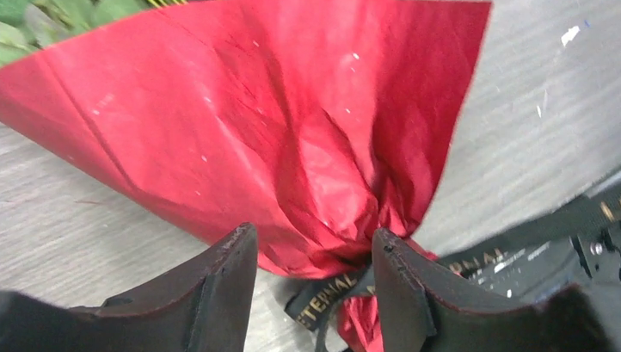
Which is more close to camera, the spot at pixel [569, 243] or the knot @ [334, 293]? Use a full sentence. Comparing the spot at pixel [569, 243] and the knot @ [334, 293], the smaller distance from the camera belongs to the knot @ [334, 293].
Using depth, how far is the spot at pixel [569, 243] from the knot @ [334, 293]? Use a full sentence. The distance separating the spot at pixel [569, 243] and the knot @ [334, 293] is roughly 27.8 centimetres.
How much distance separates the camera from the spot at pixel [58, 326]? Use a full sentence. From where the picture was taken, the spot at pixel [58, 326] is about 4.1 centimetres away.
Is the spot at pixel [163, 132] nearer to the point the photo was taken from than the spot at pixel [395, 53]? Yes
